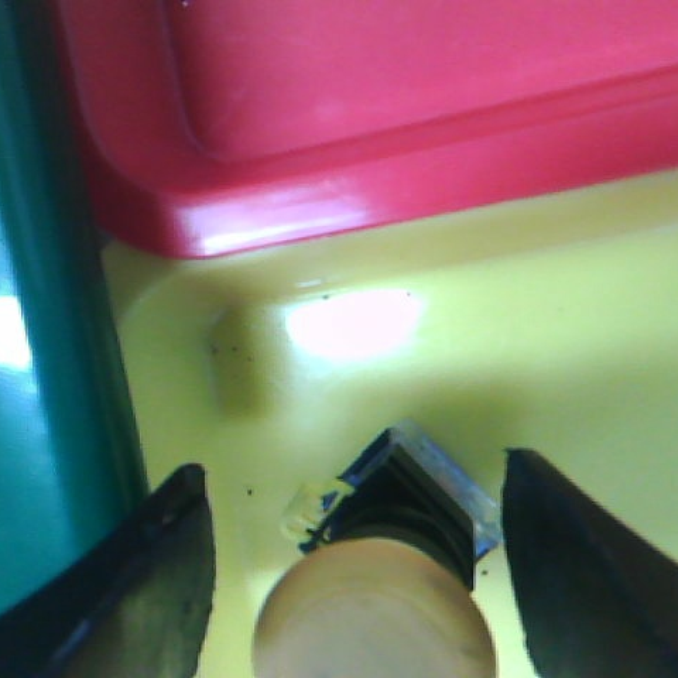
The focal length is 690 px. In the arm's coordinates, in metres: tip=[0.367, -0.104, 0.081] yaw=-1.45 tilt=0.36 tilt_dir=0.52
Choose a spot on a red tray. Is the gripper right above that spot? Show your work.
Red tray: pixel (249, 123)
Where the gripper would land: (368, 513)
Error right in the picture: about -0.036 m
Error up in the picture: about 0.083 m
Picture right, in the arm's axes = (cos(yaw), sin(yaw)) = (cos(-1.45), sin(-1.45)) = (0.121, -0.993)
Picture up, in the arm's axes = (-sin(yaw), cos(yaw)) = (0.993, 0.121)
Move = error right * picture right + error up * picture up = -0.036 * (0.121, -0.993) + 0.083 * (0.993, 0.121) = (0.078, 0.046) m
Target = tip + move = (0.367, -0.104) + (0.078, 0.046) = (0.445, -0.058) m
Distance to move = sqrt(0.078^2 + 0.046^2) = 0.091 m
Lined up (within 0.02 m)? 0.091 >= 0.02, so no
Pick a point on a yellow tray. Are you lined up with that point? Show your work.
Yellow tray: pixel (613, 328)
Where the gripper would land: (368, 513)
Error right in the picture: about 0.053 m
Error up in the picture: about 0.028 m
Picture right, in the arm's axes = (cos(yaw), sin(yaw)) = (cos(-1.45), sin(-1.45)) = (0.121, -0.993)
Picture up, in the arm's axes = (-sin(yaw), cos(yaw)) = (0.993, 0.121)
Move = error right * picture right + error up * picture up = 0.053 * (0.121, -0.993) + 0.028 * (0.993, 0.121) = (0.034, -0.049) m
Target = tip + move = (0.367, -0.104) + (0.034, -0.049) = (0.401, -0.153) m
Distance to move = sqrt(0.034^2 + (-0.049)^2) = 0.060 m
Lined up (within 0.02 m)? 0.060 >= 0.02, so no
